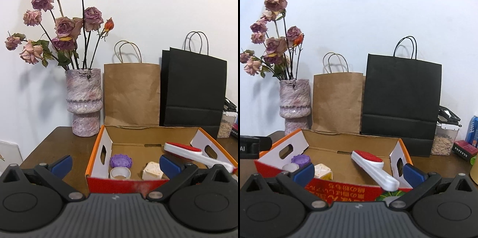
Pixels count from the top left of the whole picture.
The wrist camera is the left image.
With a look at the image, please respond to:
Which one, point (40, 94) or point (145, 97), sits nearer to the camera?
point (145, 97)

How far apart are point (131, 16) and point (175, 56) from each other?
241 millimetres

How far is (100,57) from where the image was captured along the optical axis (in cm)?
49.1

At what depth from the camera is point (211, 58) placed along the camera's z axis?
36.8 cm

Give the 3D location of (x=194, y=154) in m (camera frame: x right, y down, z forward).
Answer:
(0.178, 0.083, 0.281)

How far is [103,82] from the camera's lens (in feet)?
1.66

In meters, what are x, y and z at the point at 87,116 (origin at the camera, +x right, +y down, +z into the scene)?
(-0.108, -0.009, 0.461)

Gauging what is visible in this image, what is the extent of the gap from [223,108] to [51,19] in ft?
2.65

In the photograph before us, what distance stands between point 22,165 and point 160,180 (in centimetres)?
35.6

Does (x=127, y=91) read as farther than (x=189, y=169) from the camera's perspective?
Yes

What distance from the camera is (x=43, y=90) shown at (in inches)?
21.39

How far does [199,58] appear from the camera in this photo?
0.38 meters

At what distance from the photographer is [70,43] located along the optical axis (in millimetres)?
305

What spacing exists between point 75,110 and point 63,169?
33.9cm

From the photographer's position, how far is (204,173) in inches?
3.13

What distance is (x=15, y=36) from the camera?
1.023 feet

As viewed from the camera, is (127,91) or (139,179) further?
(127,91)
